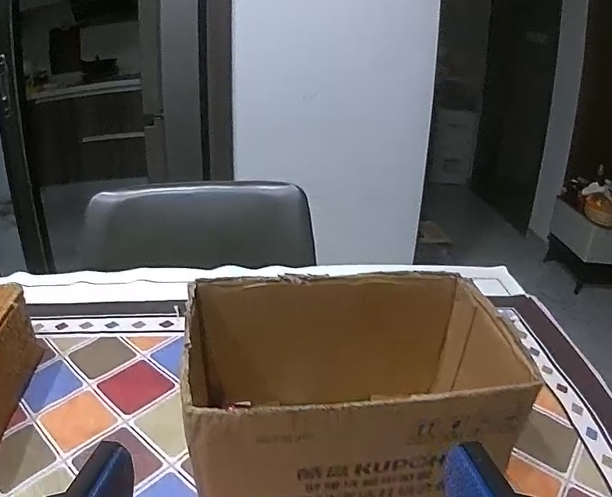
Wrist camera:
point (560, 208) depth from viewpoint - 230 cm
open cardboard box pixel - (358, 454)
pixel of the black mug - no black mug visible
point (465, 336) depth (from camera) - 39 cm
